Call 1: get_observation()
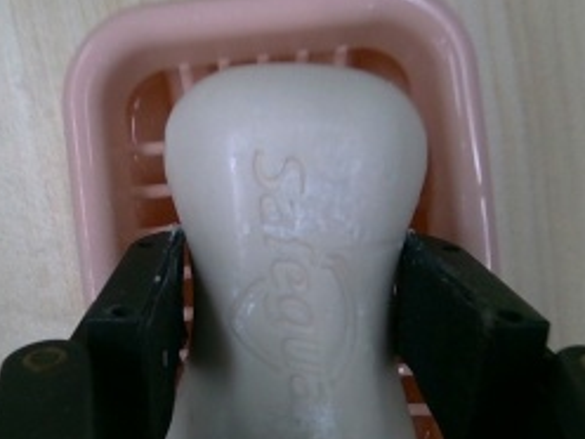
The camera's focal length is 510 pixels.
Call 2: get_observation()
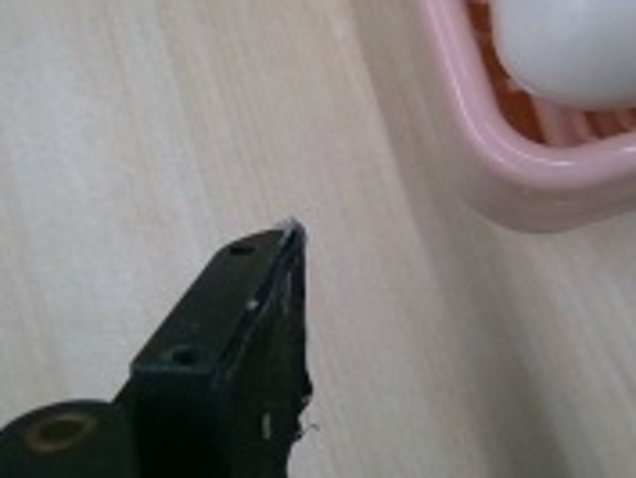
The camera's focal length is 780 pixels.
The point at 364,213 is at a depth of 168 millimeters.
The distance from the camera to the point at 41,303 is 178 millimeters.
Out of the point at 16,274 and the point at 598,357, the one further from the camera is the point at 16,274.
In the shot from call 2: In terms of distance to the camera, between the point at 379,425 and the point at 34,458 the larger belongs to the point at 379,425.
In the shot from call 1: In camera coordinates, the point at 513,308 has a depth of 72 millimeters.
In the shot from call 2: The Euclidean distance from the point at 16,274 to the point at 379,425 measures 85 millimeters.
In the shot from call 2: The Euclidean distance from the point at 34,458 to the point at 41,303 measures 116 millimeters.
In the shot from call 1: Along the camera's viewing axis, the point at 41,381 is 59 millimeters out.
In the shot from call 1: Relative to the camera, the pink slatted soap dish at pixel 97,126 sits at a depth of 97 millimeters.
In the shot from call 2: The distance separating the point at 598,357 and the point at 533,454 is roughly 24 millimeters.
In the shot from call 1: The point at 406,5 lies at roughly 103 millimeters from the camera.
